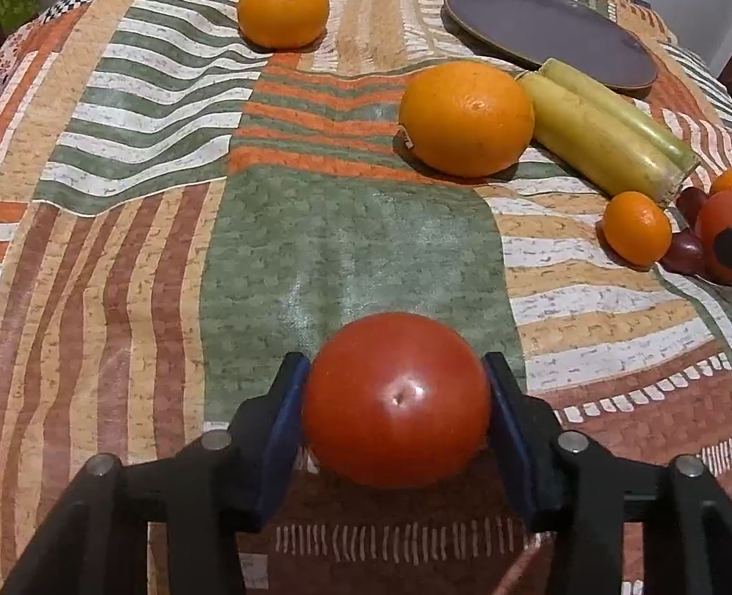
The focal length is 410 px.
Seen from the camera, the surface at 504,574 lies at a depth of 3.7in.
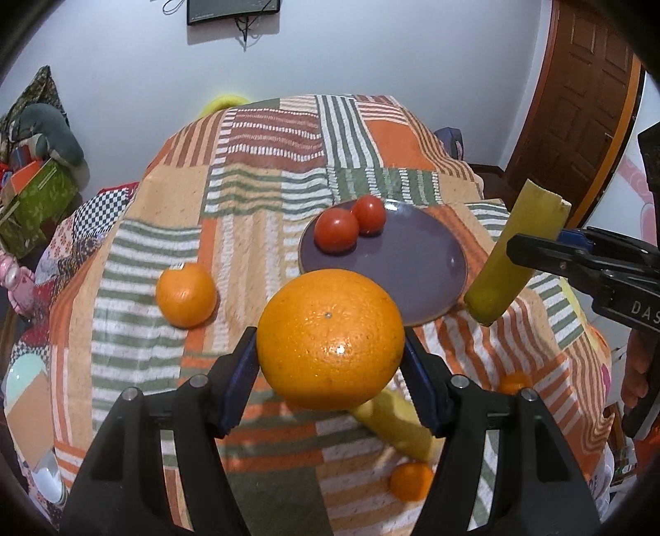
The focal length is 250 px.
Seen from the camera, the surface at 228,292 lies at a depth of 10.1in.
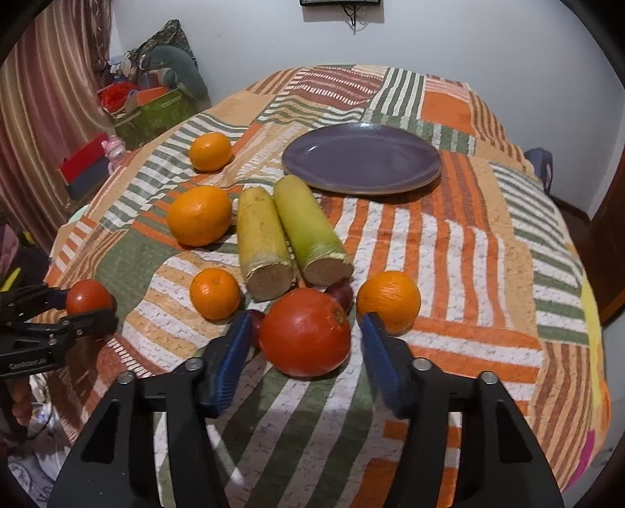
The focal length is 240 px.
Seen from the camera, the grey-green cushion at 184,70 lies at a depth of 40.1in.
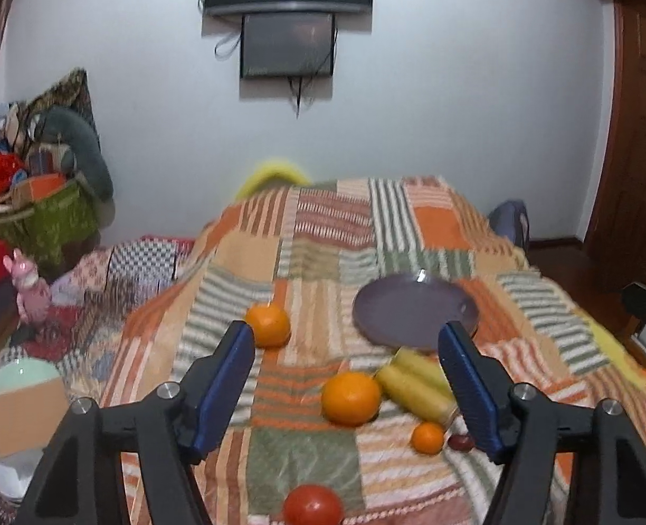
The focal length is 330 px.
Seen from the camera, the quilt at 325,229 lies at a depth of 26.6in.
